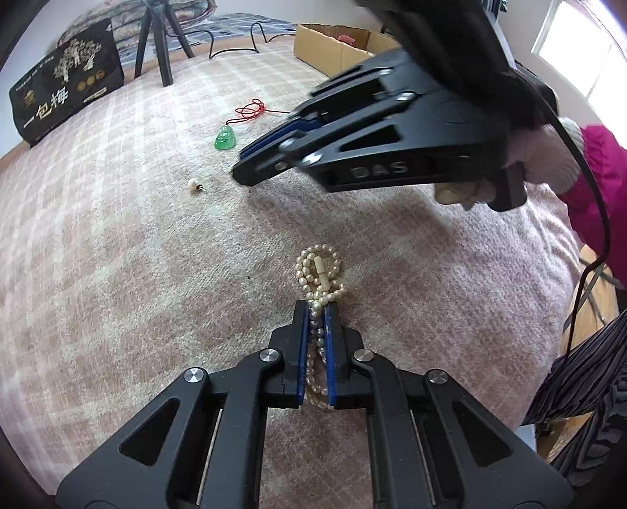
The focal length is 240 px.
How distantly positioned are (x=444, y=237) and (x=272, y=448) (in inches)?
6.92

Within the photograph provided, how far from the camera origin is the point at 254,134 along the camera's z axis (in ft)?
0.61

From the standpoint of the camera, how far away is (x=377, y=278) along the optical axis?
0.456 ft

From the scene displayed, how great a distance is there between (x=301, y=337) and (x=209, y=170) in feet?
0.45

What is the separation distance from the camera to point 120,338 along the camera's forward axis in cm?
9.7

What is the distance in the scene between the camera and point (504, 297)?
0.475 feet

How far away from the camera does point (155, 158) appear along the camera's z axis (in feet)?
0.53

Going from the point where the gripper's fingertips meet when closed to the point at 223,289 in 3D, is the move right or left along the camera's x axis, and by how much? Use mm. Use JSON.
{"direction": "left", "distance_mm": 48}

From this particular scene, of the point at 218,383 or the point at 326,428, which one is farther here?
the point at 326,428

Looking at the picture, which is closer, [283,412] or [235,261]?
[283,412]

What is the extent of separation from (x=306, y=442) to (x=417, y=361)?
7.5cm

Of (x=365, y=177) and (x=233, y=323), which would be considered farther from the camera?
(x=233, y=323)

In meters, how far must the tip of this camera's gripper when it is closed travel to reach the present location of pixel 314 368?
0.03

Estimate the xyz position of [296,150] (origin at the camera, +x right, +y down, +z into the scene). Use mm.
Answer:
(-8, -45, 107)

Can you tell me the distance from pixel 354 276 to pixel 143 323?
125 mm

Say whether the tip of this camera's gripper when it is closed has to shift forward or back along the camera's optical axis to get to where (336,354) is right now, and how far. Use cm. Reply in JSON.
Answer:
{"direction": "back", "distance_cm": 5.1}

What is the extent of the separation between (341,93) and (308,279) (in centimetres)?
11.0

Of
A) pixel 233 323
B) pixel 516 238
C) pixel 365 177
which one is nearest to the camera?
pixel 365 177

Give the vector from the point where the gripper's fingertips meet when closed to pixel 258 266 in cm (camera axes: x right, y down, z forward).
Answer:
(-3.1, -2.4, 0.1)

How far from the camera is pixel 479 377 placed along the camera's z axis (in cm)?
11.4

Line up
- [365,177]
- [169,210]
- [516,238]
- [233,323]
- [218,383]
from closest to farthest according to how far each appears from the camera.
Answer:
[218,383]
[365,177]
[233,323]
[169,210]
[516,238]

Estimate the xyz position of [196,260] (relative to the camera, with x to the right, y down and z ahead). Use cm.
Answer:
(-6.7, 0.8, 12.7)

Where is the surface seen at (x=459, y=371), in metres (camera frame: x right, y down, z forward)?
(0.090, 0.078, 0.115)

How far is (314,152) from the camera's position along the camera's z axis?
0.323 ft

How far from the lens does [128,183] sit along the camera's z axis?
0.483ft

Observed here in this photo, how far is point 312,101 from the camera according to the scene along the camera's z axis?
0.13 m

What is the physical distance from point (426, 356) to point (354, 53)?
0.971 feet
